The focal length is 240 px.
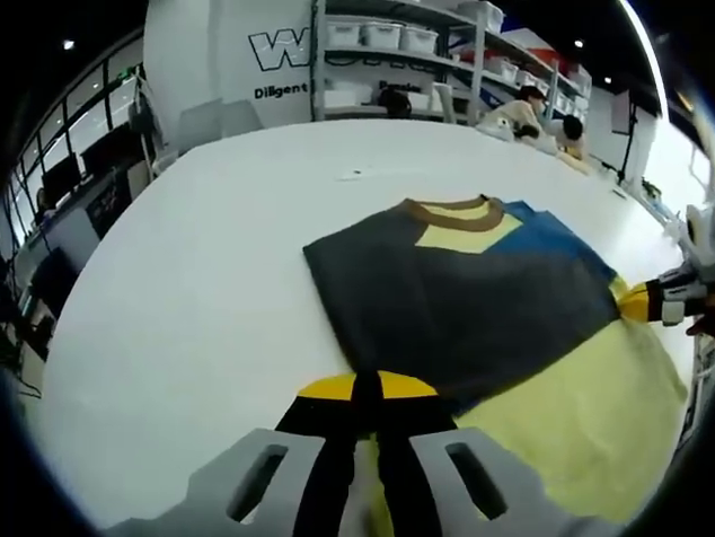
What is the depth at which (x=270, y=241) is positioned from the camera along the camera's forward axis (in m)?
0.214

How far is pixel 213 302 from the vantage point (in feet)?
0.526

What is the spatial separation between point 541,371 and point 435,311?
3.49 inches

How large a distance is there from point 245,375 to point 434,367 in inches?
4.32

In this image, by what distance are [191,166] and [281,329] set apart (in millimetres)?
573

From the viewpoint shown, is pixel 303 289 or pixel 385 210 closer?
pixel 303 289

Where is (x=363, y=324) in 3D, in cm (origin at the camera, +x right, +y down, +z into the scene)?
(0.4, 3.3, 14.1)

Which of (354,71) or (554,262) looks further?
(354,71)

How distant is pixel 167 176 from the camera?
0.434 metres

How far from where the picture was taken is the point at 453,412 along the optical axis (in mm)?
101

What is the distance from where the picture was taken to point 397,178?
0.322 m

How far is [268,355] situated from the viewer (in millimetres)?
132

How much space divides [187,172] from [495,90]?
3.566 m

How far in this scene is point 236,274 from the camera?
18.3cm

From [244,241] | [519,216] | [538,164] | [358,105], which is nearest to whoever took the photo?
[244,241]

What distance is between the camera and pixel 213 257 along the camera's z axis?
198 mm

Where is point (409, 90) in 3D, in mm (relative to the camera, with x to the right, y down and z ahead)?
(574, -1988, 2091)

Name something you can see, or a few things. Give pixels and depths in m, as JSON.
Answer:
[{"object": "brown collar", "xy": [453, 212], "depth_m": 0.244}, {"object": "white table", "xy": [222, 257], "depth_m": 0.198}, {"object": "garment", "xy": [469, 302], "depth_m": 0.148}]
